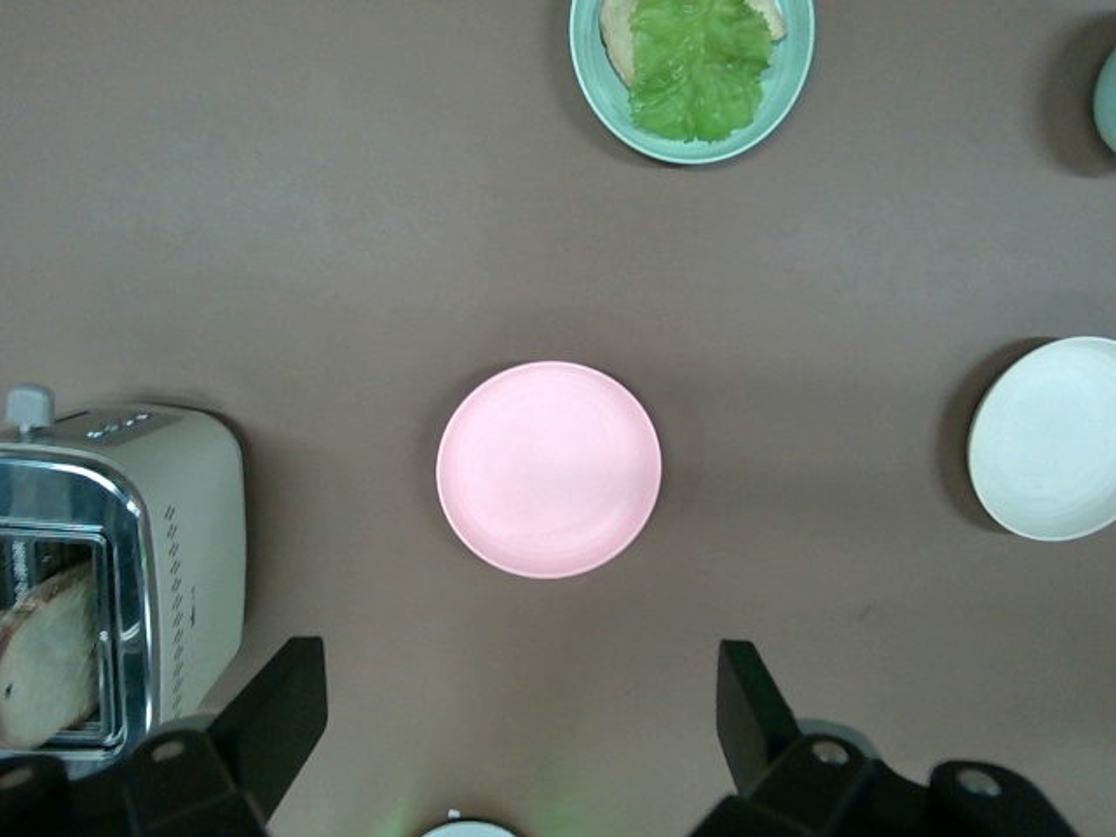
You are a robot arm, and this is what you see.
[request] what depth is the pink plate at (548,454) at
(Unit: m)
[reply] roughly 0.615 m
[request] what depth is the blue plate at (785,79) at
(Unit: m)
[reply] roughly 0.555 m
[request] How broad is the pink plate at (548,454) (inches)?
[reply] roughly 7.8 in
